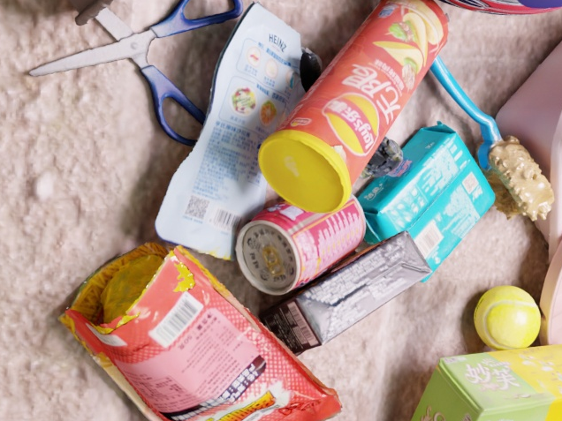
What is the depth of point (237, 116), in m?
0.61
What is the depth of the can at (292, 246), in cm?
64.3
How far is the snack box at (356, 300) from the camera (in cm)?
67.2
